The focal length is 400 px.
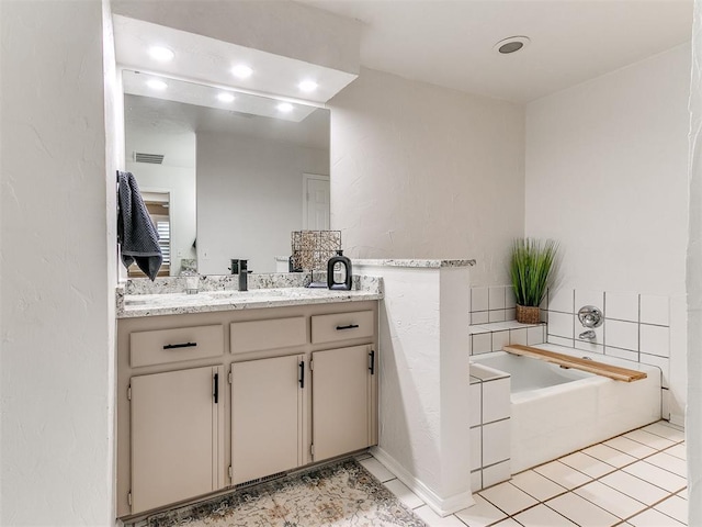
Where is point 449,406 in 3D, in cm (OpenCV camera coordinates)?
(41, 60, 170)

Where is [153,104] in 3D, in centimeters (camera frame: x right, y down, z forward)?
(-105, -84, 213)

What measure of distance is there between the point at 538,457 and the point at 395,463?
729 millimetres

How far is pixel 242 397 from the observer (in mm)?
1736

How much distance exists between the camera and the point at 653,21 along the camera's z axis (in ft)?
7.13

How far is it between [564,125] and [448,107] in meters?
0.91

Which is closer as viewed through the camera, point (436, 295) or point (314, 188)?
point (436, 295)

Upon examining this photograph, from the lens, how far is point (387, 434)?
2.01m

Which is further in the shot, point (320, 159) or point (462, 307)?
point (320, 159)

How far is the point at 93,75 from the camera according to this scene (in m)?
1.19

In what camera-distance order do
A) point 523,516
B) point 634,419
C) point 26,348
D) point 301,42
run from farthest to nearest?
point 634,419, point 301,42, point 523,516, point 26,348

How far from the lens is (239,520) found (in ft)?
5.30

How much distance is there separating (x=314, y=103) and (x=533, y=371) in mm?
2332

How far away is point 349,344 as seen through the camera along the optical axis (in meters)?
2.00

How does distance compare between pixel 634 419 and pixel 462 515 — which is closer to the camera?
pixel 462 515

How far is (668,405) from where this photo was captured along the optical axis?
2.51m

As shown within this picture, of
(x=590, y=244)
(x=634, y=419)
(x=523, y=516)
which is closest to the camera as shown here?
(x=523, y=516)

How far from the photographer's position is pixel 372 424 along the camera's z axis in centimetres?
205

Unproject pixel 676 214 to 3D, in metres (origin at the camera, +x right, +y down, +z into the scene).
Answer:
(1.98, -0.30, 2.45)

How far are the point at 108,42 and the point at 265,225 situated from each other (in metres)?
1.18

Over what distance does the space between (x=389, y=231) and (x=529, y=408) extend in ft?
4.46

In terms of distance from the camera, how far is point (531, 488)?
6.01ft

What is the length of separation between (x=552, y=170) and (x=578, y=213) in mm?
414
